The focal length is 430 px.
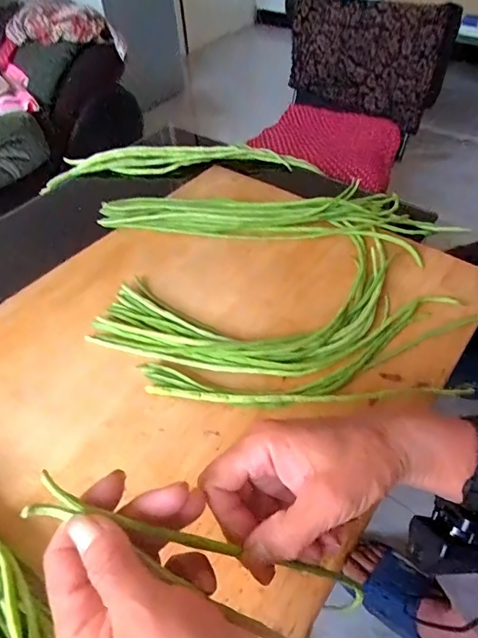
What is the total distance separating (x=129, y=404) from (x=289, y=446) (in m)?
0.237

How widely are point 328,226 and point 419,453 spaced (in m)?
0.414

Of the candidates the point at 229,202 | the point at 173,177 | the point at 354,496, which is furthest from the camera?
the point at 173,177

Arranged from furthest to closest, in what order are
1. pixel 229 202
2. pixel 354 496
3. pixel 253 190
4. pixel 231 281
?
pixel 253 190, pixel 229 202, pixel 231 281, pixel 354 496

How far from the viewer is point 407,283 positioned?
55.7cm

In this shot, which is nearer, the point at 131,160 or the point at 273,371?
the point at 273,371

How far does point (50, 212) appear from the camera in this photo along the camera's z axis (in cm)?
90.4

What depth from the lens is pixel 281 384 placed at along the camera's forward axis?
0.456 meters

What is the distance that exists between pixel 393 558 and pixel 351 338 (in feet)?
1.555

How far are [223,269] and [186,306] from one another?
0.076 metres

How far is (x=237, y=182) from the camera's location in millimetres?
725

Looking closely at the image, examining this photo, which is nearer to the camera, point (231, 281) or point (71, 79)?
point (231, 281)

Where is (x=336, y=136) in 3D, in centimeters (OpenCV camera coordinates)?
(28.5, -53.2, 127.2)

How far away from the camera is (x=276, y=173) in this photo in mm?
819

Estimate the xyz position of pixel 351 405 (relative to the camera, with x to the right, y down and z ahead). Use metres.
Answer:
(0.111, 0.086, 0.423)

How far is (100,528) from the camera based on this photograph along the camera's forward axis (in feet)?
0.746

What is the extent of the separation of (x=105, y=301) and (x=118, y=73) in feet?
3.126

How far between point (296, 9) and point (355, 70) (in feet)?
0.707

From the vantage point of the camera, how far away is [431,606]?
2.268 ft

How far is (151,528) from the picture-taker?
0.815ft

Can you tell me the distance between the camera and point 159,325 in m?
0.505

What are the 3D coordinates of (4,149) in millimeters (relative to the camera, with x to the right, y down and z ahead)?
(-554, -401, 1042)
